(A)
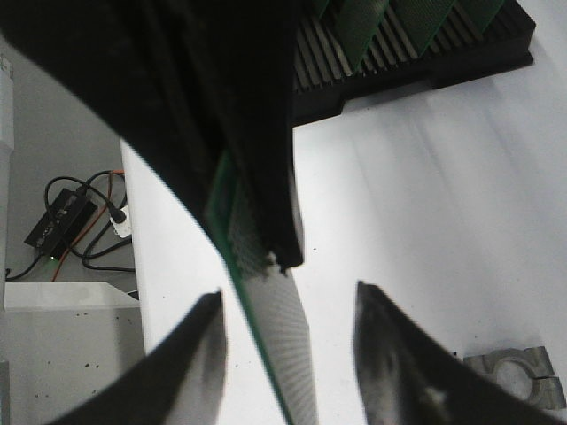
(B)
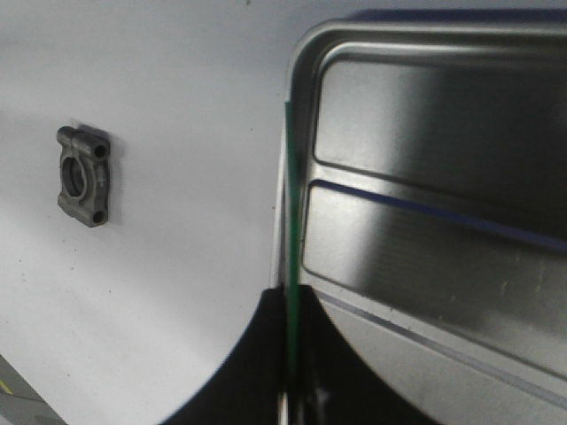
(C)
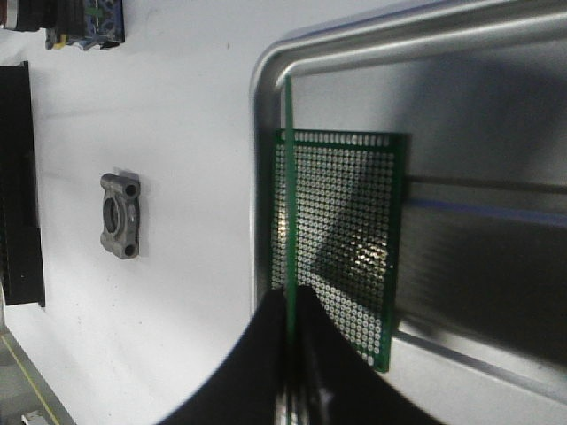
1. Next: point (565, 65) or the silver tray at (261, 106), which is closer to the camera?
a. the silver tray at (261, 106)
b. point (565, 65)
b. point (565, 65)
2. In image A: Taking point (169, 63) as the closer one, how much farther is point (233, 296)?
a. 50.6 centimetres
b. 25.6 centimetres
b. 25.6 centimetres
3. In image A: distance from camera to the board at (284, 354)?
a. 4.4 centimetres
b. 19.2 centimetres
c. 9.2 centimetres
c. 9.2 centimetres
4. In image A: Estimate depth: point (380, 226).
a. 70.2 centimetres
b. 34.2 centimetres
b. 34.2 centimetres
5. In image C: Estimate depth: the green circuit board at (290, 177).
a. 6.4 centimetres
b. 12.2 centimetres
b. 12.2 centimetres
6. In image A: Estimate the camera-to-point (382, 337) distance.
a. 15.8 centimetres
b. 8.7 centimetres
b. 8.7 centimetres
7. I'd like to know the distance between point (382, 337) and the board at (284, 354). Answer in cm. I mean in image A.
2.0 centimetres
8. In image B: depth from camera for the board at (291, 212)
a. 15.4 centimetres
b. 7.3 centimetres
a. 15.4 centimetres
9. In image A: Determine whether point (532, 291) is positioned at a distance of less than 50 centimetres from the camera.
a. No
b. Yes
b. Yes
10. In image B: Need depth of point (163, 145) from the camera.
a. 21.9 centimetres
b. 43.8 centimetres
a. 21.9 centimetres
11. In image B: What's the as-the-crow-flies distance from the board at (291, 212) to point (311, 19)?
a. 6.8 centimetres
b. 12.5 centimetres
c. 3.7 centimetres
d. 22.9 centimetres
a. 6.8 centimetres
